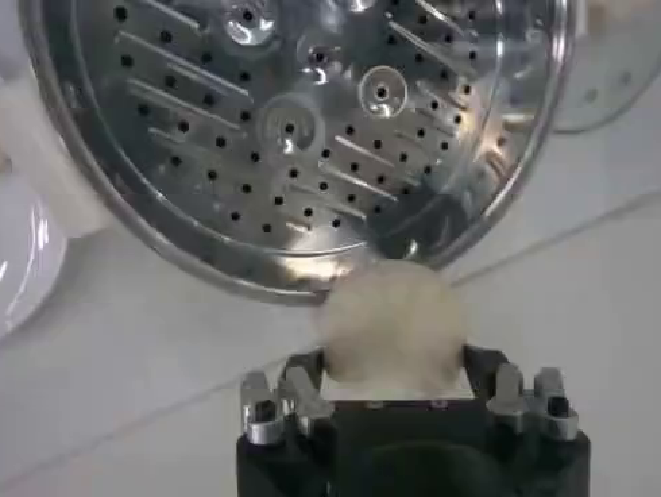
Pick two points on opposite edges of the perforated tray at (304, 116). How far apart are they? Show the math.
Actual size ≈ 27.4 cm
Opposite edges: (70, 152), (540, 152)
Apparent size = 540 - 70 = 470 px
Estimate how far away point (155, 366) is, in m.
0.49
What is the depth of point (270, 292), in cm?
27.2
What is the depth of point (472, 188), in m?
0.33
